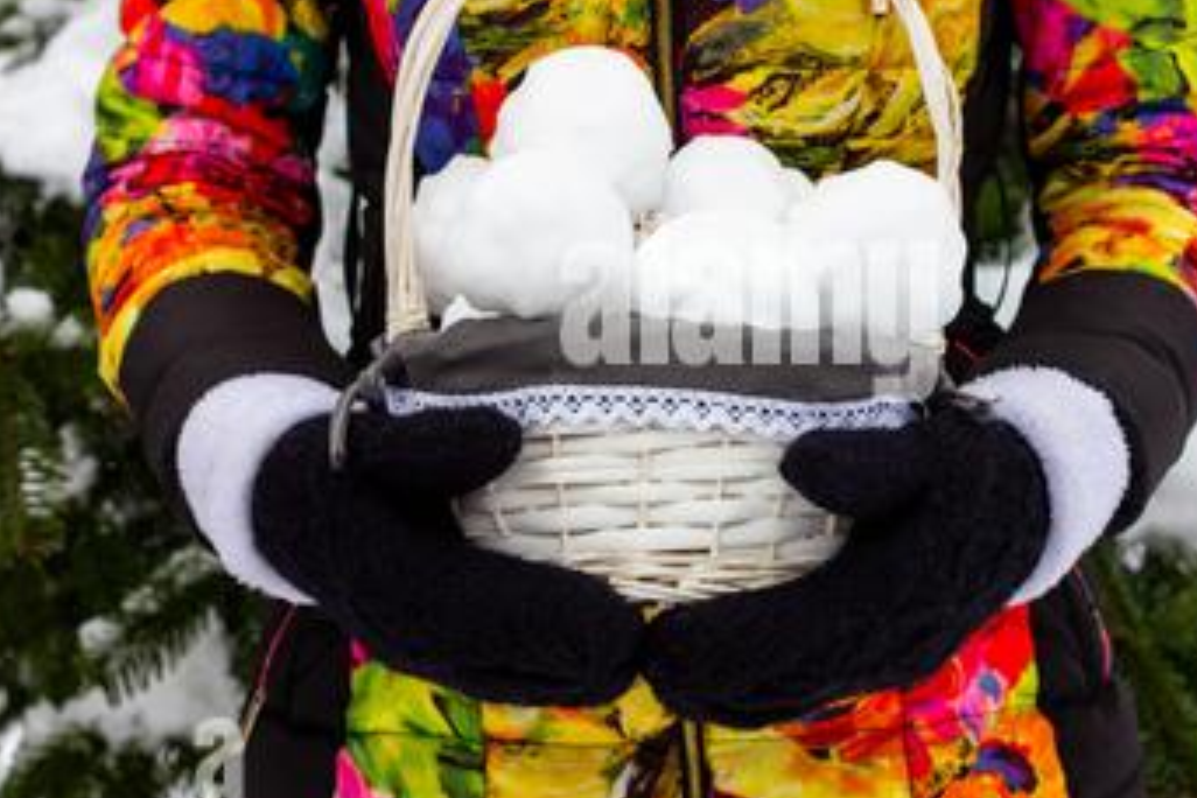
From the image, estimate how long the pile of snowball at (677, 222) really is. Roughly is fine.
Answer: About 9 in.
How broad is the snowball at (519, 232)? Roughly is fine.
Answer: 4 in or so.
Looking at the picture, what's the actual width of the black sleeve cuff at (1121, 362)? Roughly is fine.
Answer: I'd put it at 4 in.
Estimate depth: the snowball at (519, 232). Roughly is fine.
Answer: I'd estimate 46 in.
